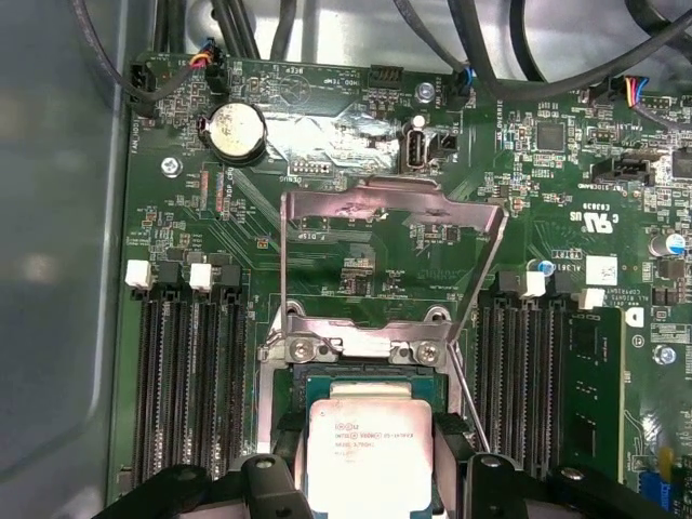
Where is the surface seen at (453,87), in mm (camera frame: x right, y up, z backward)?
(40, 67, -160)

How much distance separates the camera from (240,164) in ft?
0.53

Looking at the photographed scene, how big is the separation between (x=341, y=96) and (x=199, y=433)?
0.14m

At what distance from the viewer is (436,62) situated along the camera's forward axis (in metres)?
0.18

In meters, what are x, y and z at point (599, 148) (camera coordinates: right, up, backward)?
(0.103, 0.047, -0.173)

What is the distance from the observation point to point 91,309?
0.14 meters

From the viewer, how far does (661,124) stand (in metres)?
0.17

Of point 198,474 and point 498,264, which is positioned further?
point 498,264

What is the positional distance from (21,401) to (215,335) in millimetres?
60

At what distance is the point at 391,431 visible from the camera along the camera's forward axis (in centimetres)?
14.3

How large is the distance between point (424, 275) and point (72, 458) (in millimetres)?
134

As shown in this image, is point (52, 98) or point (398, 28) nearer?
point (52, 98)

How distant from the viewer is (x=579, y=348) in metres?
0.15

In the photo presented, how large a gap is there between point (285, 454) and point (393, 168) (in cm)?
10.8

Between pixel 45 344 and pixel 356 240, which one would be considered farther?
pixel 356 240

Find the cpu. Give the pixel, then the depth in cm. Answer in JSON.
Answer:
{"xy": [368, 434], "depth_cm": 14.3}

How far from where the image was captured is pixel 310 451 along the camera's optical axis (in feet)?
0.46

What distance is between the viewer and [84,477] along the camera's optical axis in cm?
14.2
